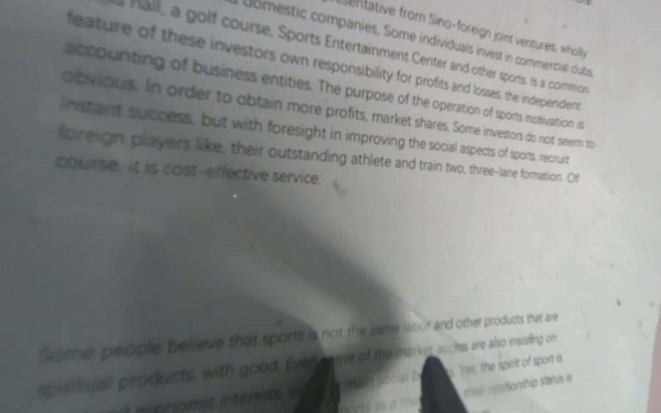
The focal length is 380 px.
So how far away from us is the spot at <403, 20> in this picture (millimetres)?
99mm
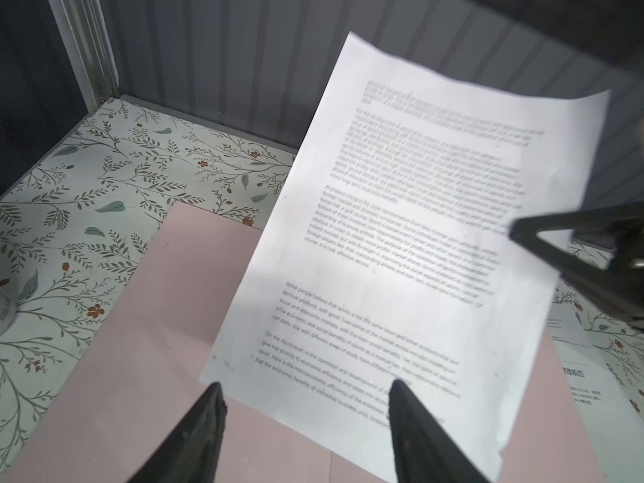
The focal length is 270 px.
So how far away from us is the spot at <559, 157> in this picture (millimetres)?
212mm
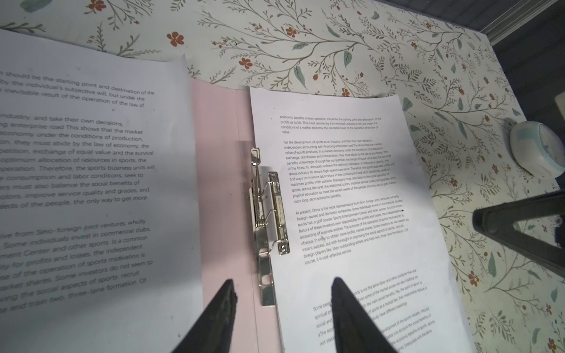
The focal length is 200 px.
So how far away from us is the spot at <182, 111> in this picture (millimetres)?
189mm
